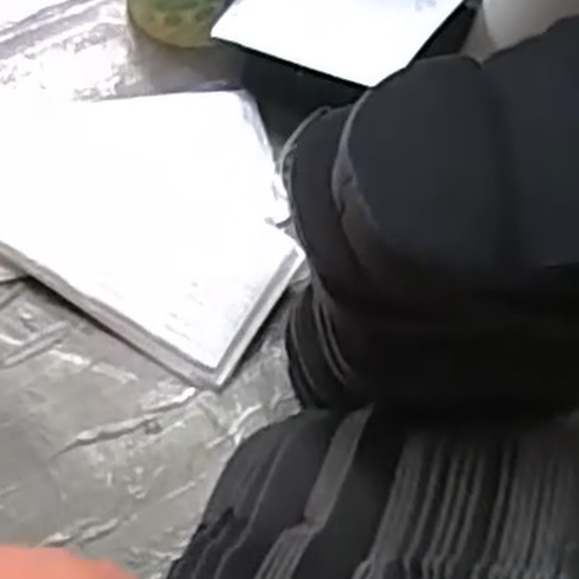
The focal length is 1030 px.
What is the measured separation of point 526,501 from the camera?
17.98 inches

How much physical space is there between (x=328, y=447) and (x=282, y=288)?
0.101 m

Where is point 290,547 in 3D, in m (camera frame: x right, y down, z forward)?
(0.000, 0.115, 0.455)

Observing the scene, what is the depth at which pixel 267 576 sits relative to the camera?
45.0 cm

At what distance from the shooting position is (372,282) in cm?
41.3

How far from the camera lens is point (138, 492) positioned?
52.3 centimetres

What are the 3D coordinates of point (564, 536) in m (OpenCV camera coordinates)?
(0.116, 0.105, 0.443)

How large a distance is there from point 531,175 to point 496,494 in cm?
15.3

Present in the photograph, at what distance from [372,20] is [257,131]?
9.4 cm

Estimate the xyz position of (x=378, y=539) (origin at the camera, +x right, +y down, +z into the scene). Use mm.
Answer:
(39, 111, 457)

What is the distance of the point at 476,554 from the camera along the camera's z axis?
447mm

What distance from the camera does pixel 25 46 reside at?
62.4 centimetres

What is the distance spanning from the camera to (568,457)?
463mm

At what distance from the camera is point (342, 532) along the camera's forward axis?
1.504ft

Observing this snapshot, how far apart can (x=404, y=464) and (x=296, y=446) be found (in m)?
0.056

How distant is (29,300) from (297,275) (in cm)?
14.7

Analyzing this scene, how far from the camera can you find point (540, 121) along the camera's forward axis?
392 millimetres
